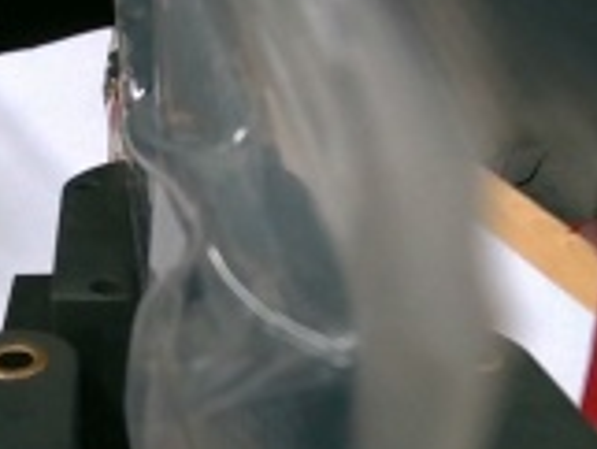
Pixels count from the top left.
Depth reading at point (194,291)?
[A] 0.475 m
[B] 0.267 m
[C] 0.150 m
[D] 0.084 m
[D] 0.084 m
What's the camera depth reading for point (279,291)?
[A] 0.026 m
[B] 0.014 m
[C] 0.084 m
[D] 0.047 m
[C] 0.084 m
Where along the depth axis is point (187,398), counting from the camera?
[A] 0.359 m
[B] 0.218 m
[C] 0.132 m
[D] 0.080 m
[D] 0.080 m
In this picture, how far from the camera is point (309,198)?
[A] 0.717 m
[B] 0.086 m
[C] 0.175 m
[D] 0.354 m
[B] 0.086 m
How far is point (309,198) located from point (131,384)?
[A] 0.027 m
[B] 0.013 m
[A] 0.027 m
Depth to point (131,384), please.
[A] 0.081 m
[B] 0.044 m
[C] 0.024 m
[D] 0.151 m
[A] 0.081 m
